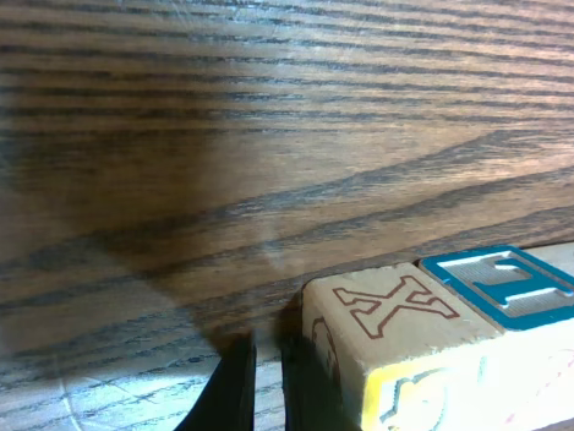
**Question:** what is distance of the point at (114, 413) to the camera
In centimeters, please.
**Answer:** 8.9 cm

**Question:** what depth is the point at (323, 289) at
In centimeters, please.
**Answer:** 8.9 cm

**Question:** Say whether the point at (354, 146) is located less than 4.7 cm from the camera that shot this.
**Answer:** No

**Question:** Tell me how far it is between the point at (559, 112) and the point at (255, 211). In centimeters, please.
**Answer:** 7.8 cm

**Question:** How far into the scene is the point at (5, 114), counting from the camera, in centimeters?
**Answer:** 6.2 cm

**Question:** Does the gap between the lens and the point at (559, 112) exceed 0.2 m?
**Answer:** No

